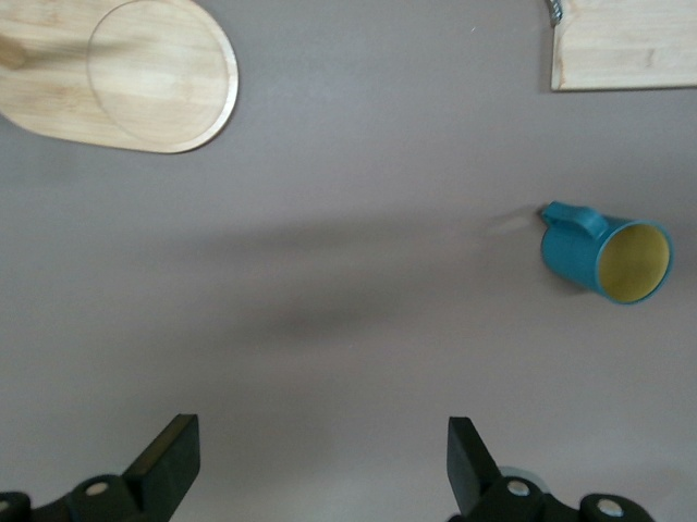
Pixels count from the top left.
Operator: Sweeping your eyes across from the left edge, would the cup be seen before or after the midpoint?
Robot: After
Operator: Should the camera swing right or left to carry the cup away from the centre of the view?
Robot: Left
